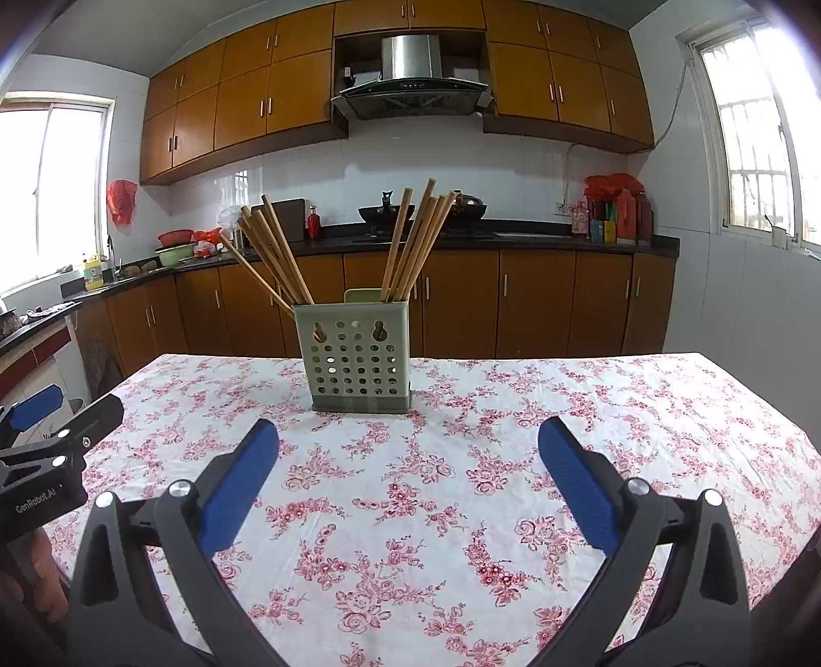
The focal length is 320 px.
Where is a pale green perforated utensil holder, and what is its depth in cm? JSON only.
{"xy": [354, 346], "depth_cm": 35.0}
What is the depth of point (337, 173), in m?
1.83
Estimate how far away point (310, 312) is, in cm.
33.5
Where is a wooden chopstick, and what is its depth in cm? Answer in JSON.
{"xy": [391, 258], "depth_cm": 29.1}
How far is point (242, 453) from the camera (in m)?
0.09
